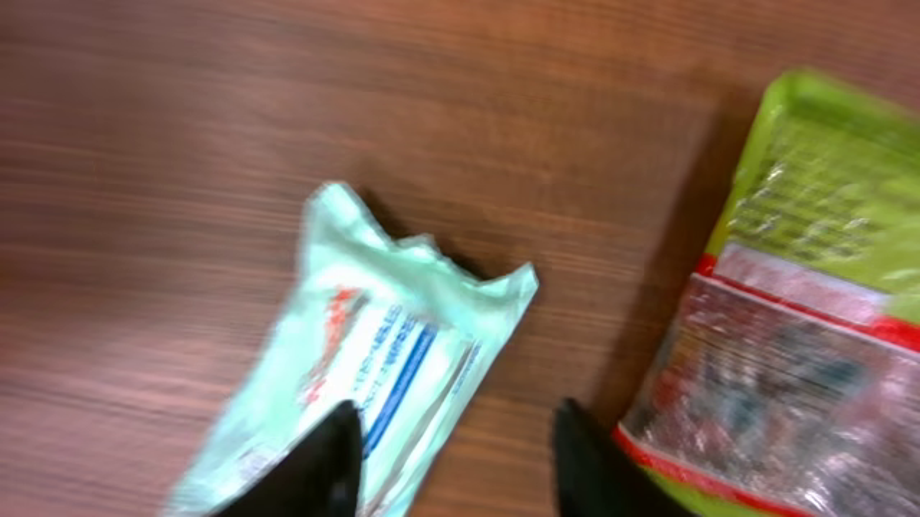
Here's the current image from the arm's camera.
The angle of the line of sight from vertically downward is 13°.
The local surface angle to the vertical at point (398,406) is 85°.
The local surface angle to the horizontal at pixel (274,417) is 26°.
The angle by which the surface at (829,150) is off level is 15°.
